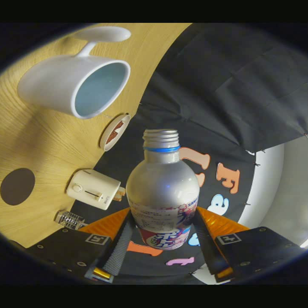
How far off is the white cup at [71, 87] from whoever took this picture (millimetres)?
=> Relative to the camera, the white cup at [71, 87] sits at a depth of 86 millimetres.
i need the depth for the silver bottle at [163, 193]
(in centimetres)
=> Looking through the camera, the silver bottle at [163, 193] is about 9.8 centimetres away.
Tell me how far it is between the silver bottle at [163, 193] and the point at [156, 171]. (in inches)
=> Going straight from the silver bottle at [163, 193] to the point at [156, 171] covers 0.8 inches.
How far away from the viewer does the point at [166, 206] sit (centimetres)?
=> Relative to the camera, the point at [166, 206] sits at a depth of 9.8 centimetres.
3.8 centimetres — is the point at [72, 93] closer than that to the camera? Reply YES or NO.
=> NO
